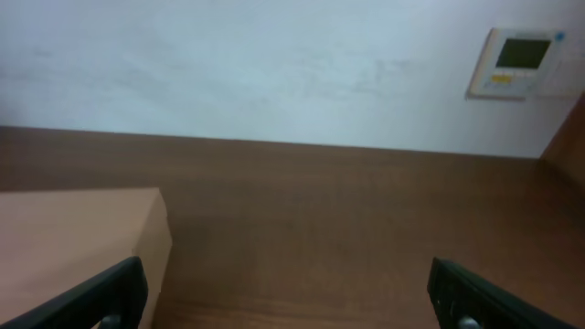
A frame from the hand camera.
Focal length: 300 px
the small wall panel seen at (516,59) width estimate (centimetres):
14.9
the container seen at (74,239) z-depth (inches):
11.0
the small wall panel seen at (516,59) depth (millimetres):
555
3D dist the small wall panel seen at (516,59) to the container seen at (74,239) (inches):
29.2
